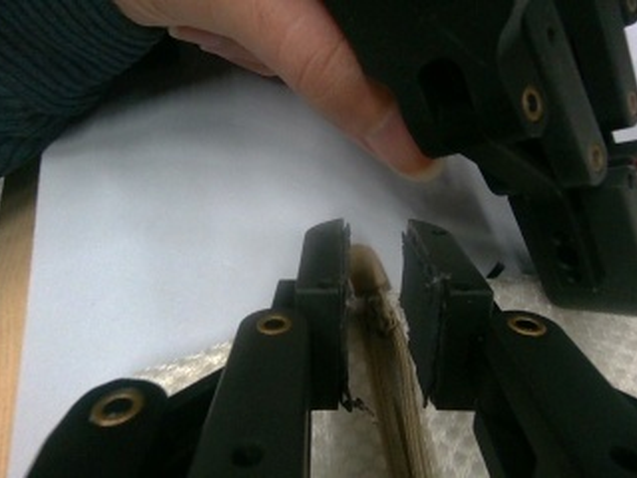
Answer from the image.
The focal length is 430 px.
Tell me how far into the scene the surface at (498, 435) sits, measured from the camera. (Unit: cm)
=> 6.1 cm
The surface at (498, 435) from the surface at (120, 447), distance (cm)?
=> 5.0 cm
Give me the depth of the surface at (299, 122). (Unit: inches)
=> 5.9 in
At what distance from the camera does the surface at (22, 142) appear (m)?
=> 0.141 m
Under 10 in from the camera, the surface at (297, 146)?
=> yes
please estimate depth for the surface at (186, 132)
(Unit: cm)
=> 15.1 cm
